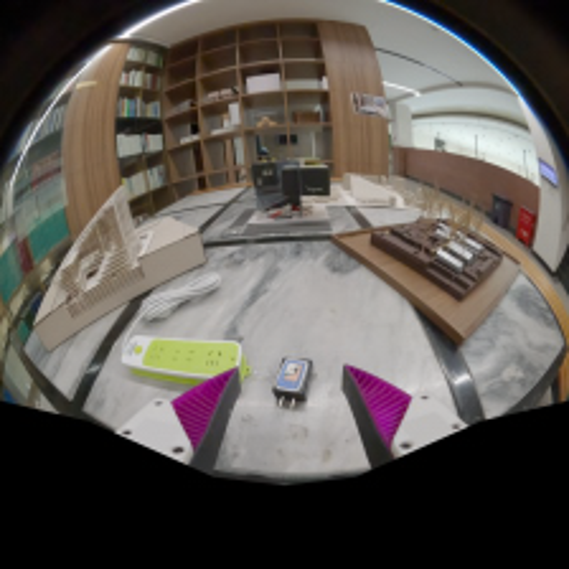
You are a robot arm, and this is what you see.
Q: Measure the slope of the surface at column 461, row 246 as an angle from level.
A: 0°
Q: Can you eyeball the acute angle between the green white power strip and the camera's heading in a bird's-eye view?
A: 85°
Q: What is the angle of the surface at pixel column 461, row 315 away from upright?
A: 90°
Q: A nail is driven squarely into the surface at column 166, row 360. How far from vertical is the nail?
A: 2°
